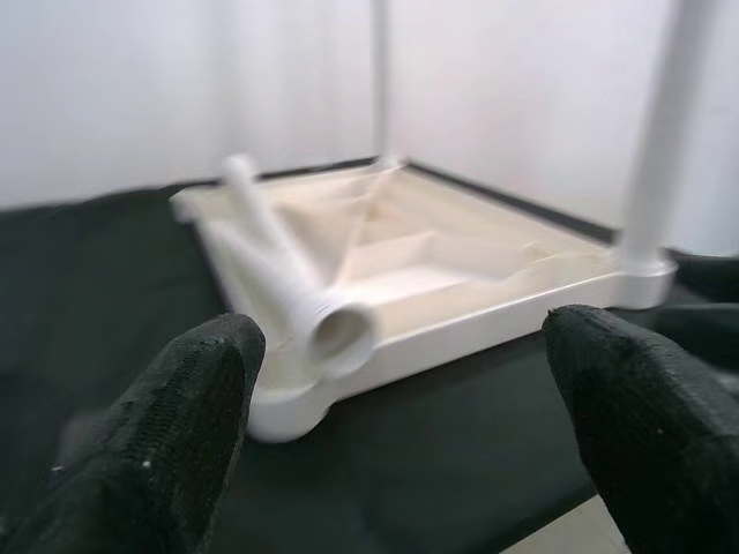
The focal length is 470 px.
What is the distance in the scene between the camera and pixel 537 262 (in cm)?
39.7

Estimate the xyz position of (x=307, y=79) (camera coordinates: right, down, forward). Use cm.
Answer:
(-12.9, -37.3, 86.6)

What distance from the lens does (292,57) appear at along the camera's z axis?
0.84m

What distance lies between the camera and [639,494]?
0.225 feet

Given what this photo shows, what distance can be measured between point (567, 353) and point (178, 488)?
2.74 inches

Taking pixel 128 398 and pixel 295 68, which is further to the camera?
pixel 295 68

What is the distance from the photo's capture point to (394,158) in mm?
742

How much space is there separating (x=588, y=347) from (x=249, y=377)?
62 mm

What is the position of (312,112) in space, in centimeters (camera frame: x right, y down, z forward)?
(-12.4, -32.0, 89.3)

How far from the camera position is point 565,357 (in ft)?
0.30

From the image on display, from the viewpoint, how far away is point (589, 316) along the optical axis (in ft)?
0.29

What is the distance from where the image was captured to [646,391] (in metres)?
0.07

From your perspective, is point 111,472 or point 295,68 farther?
point 295,68

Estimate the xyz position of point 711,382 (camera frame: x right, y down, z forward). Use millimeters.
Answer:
(45, 14, 64)

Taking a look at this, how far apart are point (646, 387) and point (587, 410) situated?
16 millimetres

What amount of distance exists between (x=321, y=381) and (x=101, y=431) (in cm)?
20.5

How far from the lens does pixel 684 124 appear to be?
335mm

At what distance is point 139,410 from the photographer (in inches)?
2.50

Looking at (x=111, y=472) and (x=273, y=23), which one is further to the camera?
(x=273, y=23)

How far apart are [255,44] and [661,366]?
89.7cm
